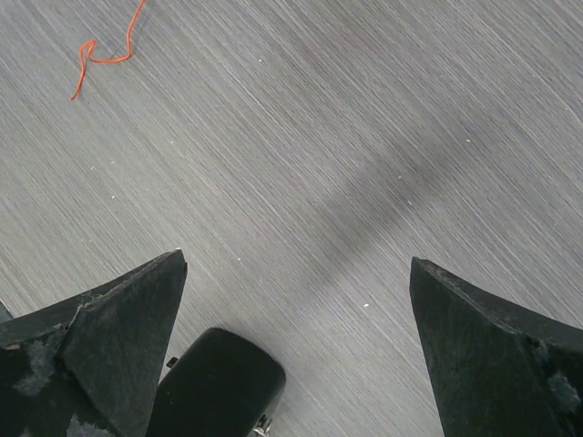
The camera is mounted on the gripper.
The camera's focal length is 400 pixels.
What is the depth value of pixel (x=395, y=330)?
0.321 m
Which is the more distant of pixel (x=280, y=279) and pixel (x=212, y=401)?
pixel (x=280, y=279)
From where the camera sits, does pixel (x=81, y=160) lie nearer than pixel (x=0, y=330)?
no
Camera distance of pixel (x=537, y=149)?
0.288 m
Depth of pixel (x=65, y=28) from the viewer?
0.371 m
